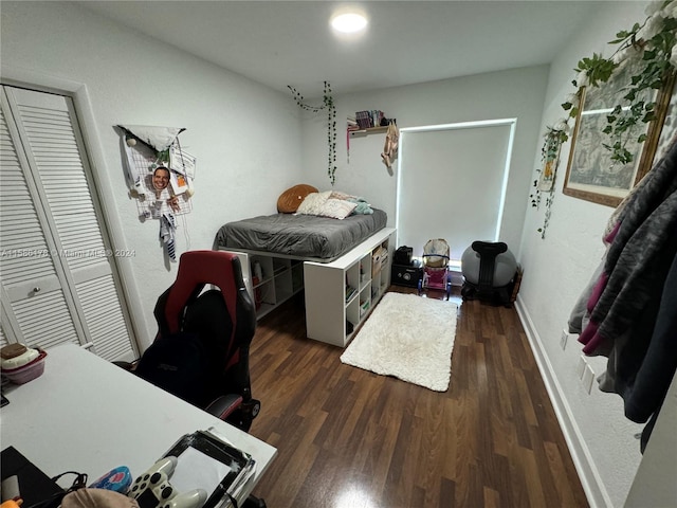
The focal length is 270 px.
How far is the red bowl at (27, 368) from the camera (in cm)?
93.0
